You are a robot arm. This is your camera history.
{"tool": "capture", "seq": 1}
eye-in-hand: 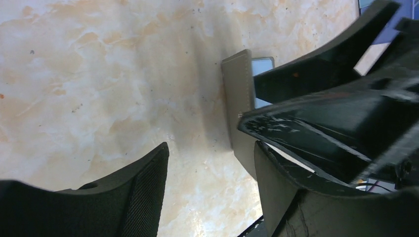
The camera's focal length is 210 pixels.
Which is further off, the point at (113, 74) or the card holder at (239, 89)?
The card holder at (239, 89).
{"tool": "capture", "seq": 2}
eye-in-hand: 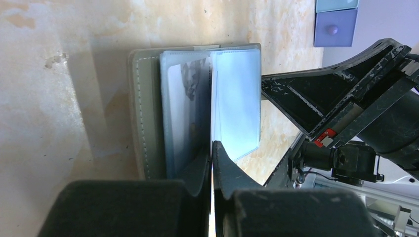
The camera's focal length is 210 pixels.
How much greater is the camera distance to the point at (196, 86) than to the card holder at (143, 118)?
27 mm.
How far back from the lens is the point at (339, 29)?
454 mm.
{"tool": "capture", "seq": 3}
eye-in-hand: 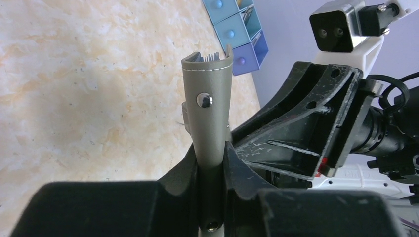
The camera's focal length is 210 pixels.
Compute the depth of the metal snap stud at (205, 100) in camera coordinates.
89 mm.
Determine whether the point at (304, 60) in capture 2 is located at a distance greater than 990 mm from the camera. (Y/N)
N.
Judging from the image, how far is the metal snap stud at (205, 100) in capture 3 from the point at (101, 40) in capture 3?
259 mm.
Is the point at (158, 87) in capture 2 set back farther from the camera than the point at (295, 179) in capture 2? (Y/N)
N.
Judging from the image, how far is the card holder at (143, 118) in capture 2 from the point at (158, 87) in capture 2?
17 mm.
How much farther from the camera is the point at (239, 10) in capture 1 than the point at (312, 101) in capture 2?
39 mm.
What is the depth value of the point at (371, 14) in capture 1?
151 mm.
